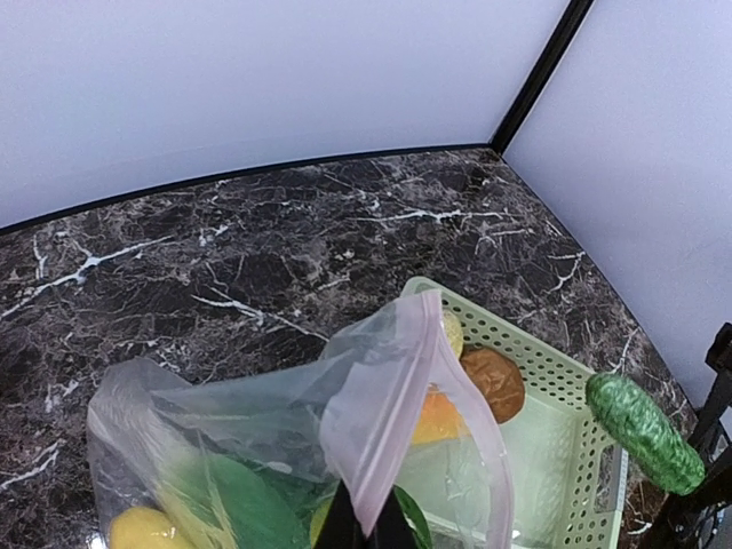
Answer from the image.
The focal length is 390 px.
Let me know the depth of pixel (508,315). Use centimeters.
About 49.8 centimeters
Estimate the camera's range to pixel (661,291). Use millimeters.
About 583 millimeters
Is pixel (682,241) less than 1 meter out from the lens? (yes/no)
Yes
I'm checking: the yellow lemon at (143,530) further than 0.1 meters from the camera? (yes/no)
Yes
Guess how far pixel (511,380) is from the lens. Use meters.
About 0.366 meters
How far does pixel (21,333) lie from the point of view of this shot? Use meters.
About 0.299 meters
